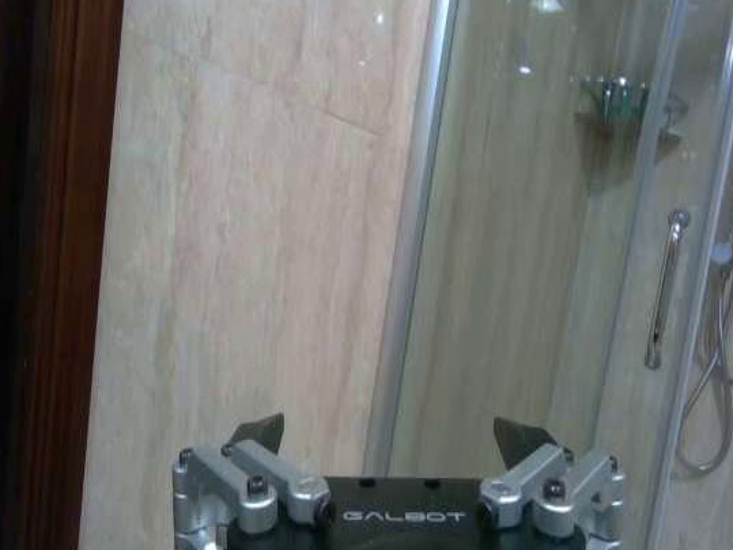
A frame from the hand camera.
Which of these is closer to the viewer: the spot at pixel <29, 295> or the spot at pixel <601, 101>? spot at pixel <29, 295>
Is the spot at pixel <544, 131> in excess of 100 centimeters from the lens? No.
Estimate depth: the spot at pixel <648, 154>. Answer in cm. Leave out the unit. 55.8
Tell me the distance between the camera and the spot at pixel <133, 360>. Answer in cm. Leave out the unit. 53.5
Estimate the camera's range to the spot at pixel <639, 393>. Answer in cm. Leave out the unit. 55.3
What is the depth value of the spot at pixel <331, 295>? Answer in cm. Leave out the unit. 72.0
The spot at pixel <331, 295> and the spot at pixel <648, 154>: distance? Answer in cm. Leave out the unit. 46.7
